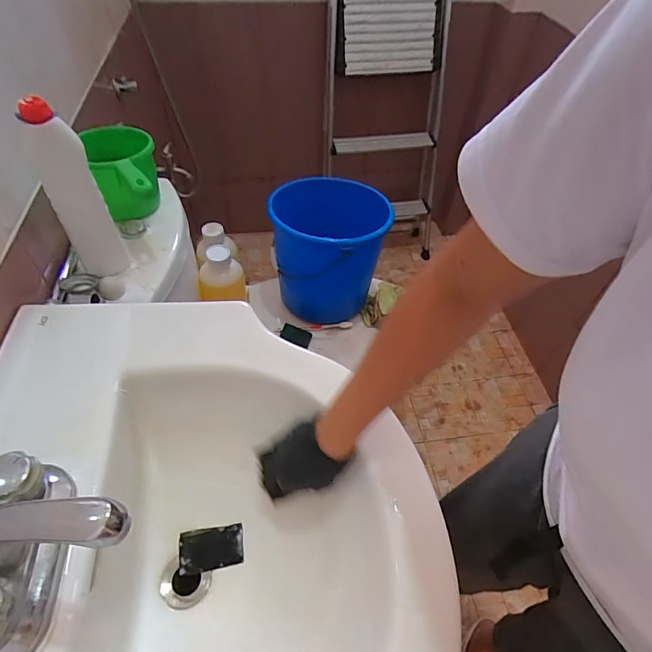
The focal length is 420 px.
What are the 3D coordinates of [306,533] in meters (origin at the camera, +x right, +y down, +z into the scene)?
(-0.023, 0.251, 0.505)

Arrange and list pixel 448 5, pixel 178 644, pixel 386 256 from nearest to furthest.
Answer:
pixel 178 644, pixel 448 5, pixel 386 256

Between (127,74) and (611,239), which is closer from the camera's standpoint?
(611,239)

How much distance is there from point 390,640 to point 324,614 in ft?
0.261

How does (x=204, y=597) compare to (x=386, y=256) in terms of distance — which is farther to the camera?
(x=386, y=256)

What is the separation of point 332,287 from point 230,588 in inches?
22.05

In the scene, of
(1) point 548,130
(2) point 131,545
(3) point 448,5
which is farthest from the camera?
(3) point 448,5

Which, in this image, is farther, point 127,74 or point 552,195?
point 127,74

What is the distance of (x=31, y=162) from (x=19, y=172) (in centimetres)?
1.8

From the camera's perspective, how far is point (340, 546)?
1.580 feet

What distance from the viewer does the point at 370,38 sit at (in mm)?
1134

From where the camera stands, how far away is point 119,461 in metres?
0.524

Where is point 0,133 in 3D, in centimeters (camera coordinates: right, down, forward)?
(-37.2, -22.0, 47.6)

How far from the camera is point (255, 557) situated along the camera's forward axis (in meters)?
0.511

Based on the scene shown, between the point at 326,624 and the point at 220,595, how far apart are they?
0.468ft

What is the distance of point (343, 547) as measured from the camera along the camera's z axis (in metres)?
0.479

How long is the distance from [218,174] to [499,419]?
1.298 metres

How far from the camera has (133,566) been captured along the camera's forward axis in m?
0.503

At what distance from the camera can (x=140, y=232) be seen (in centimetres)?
73.5

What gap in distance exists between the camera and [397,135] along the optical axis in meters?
1.492

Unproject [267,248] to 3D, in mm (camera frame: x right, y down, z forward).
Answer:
(-239, -316, 1707)

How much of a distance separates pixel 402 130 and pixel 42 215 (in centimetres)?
127.7

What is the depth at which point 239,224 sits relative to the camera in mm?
1833
